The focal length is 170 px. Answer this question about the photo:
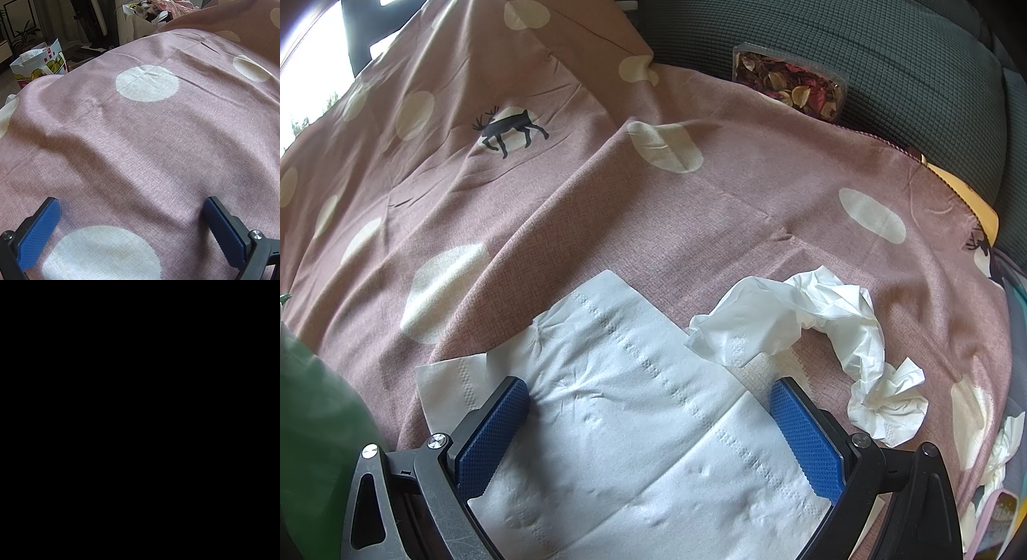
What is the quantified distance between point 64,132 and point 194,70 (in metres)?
0.167

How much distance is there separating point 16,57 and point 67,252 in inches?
76.23

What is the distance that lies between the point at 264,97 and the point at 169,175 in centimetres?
15.2

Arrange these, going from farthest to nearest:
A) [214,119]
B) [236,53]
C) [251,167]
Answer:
1. [236,53]
2. [214,119]
3. [251,167]

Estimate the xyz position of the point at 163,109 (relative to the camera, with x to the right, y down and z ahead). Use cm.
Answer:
(2.2, -2.8, 15.1)

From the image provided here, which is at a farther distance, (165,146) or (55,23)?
(55,23)

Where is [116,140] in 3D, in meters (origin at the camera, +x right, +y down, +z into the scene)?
(-0.018, 0.000, 0.128)

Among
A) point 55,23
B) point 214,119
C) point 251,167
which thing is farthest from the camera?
point 55,23

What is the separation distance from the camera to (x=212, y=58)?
22.1cm

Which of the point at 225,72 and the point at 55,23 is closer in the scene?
the point at 225,72

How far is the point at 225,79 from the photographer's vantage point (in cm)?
17.7

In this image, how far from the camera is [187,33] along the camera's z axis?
0.911ft

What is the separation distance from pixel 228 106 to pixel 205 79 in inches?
1.87

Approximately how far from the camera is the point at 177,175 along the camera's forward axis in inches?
4.43

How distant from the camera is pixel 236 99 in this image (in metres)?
0.162

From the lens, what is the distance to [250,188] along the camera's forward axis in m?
0.103

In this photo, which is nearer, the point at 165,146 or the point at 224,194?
the point at 224,194

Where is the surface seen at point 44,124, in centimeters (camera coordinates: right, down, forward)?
(-8.4, -1.5, 13.2)

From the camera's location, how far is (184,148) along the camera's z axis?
0.126 metres

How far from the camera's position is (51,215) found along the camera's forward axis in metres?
0.084

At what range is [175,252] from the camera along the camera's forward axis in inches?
3.23

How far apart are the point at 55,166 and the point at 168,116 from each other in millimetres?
101

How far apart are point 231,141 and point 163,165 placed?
0.065 m
